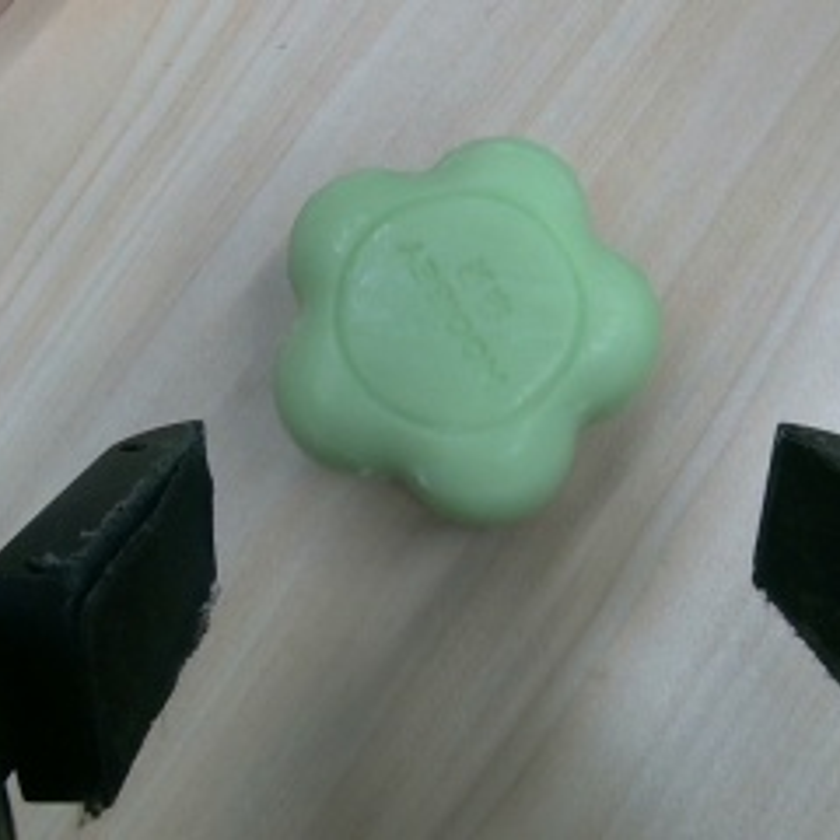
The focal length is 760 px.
### How wide should I open the fingers to get around the green flower-shaped soap bar at pixel (477, 334) in m?
That'd be about 0.061 metres.

### Give me the range from the camera to the green flower-shaped soap bar at pixel (477, 334). Use m.
It's about 0.117 metres away.

